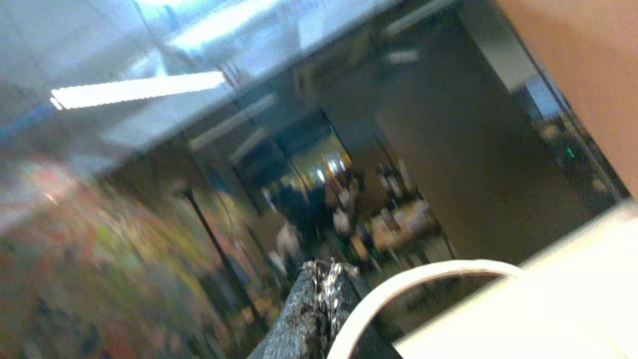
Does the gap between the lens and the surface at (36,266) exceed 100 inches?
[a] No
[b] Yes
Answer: a
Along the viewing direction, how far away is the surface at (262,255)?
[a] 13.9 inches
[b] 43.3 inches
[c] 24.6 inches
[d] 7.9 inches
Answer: b
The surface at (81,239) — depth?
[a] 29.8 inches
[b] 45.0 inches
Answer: b
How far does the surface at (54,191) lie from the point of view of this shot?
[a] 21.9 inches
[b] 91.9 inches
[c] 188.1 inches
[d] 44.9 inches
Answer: d
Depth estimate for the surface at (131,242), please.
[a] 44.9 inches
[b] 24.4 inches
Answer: a
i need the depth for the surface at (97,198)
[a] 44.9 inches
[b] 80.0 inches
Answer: a
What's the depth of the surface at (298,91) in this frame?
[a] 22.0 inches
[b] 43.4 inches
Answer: b
